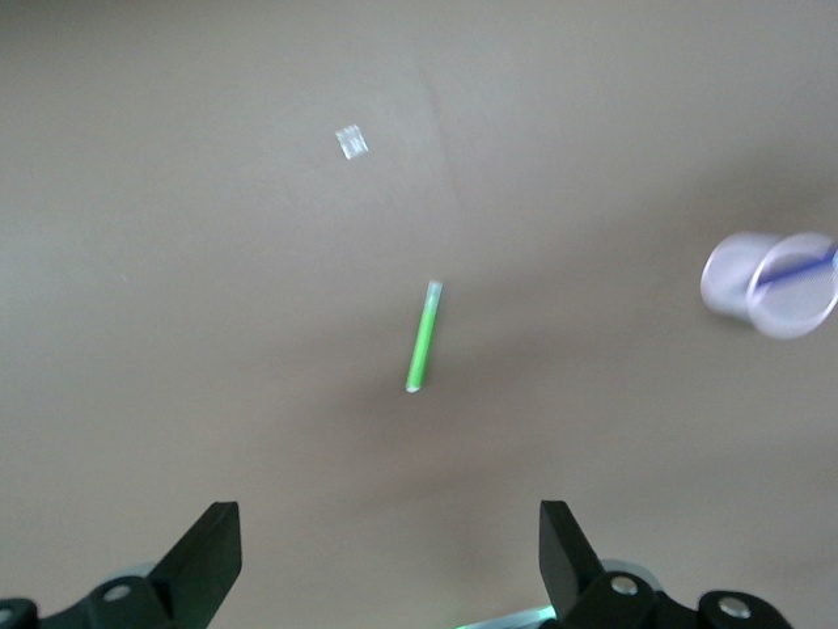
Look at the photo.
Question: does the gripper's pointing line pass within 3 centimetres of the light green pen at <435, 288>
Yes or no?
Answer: No.

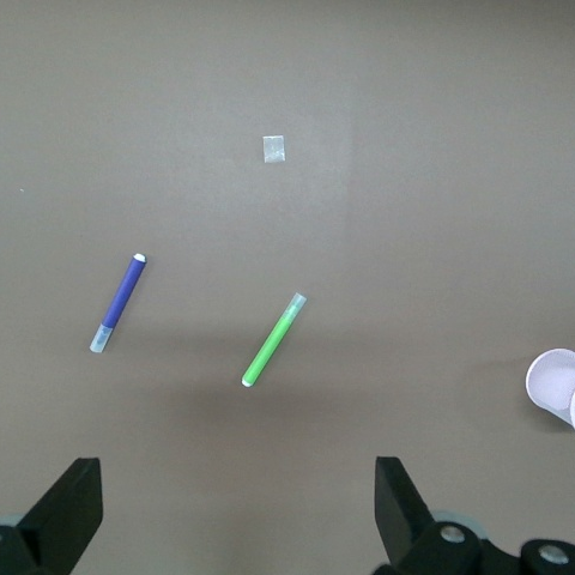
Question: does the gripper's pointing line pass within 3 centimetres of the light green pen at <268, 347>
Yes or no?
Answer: No.

